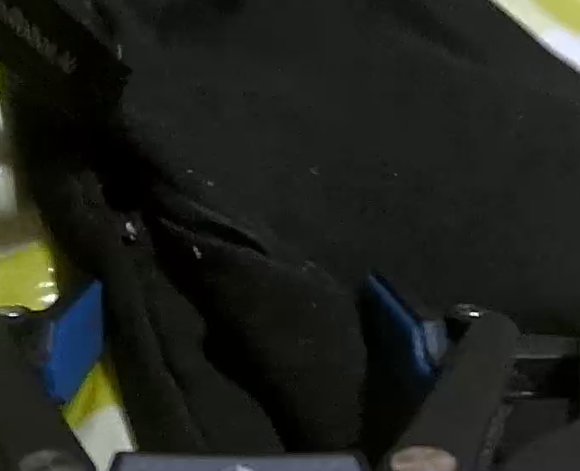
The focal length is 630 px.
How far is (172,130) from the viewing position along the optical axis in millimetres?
145

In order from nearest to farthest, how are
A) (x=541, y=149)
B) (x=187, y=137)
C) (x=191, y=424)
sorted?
1. (x=191, y=424)
2. (x=187, y=137)
3. (x=541, y=149)

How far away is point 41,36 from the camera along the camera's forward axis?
0.125m

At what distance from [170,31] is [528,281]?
12.9 centimetres

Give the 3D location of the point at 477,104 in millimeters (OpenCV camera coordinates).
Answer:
(64, -43, 205)

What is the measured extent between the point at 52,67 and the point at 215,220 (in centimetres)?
5.1

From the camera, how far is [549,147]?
0.198 meters

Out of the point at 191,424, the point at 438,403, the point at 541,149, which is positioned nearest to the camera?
the point at 438,403

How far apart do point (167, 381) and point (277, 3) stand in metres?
0.147

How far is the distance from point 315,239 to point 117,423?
5.9 centimetres

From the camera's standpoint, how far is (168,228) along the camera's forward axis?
0.452 feet

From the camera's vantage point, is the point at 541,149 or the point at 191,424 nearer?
the point at 191,424

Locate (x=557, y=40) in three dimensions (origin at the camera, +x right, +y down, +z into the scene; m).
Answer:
(0.153, -0.104, 0.322)

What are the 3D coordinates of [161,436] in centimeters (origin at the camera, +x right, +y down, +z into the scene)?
(-2.5, 4.1, 12.2)

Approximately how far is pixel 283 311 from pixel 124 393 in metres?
0.037

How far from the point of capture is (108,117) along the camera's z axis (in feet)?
0.463

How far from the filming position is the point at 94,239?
138 millimetres

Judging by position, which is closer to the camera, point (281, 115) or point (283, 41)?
point (281, 115)

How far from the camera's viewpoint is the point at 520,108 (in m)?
0.206

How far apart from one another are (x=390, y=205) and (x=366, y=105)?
5.3 centimetres

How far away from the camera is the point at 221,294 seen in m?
0.132

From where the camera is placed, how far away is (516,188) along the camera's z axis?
0.187 metres

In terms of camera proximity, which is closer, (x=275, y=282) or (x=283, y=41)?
(x=275, y=282)
